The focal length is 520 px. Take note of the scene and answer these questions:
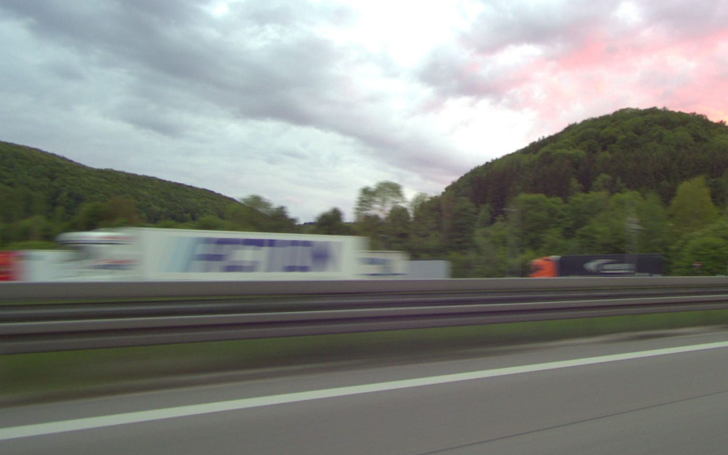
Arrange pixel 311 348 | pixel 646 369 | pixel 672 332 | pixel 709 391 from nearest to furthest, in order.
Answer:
pixel 709 391
pixel 646 369
pixel 311 348
pixel 672 332

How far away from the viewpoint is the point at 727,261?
7238 centimetres

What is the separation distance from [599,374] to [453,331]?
2626 mm

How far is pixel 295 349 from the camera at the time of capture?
7286mm

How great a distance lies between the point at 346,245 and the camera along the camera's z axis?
114ft

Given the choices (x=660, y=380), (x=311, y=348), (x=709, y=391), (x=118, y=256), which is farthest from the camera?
(x=118, y=256)

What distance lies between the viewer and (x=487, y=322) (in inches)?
322

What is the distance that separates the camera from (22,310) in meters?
8.11

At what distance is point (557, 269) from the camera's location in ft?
206

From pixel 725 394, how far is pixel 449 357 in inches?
137

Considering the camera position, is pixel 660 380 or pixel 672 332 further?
pixel 672 332

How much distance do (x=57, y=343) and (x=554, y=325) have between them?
27.7ft

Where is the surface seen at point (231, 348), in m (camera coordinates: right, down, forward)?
(-1.82, 1.60, 7.23)

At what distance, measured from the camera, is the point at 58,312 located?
7.00 metres

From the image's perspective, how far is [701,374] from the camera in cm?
629

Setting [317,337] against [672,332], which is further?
[672,332]

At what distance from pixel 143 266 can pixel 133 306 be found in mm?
21468

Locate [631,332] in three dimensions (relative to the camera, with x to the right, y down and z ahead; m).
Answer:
(5.56, 2.09, 10.14)

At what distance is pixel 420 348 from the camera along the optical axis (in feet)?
26.3

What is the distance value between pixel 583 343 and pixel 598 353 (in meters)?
0.96

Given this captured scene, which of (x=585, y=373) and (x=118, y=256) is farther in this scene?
(x=118, y=256)

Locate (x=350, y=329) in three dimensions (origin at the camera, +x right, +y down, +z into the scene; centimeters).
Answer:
(-18, 137, 720)

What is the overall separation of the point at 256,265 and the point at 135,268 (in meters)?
6.43
